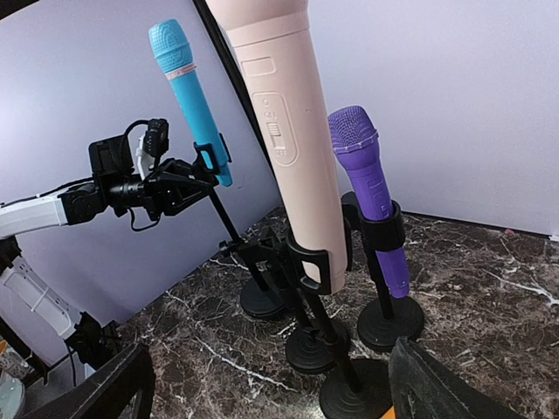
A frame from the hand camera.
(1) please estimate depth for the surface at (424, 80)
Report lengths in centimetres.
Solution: 47.5
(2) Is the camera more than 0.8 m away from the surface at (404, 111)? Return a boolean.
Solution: False
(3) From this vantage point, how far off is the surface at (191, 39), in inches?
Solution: 31.8
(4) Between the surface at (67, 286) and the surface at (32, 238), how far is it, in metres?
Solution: 0.166
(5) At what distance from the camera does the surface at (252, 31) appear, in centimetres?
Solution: 10.2
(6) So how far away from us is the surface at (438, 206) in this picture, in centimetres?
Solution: 60.9
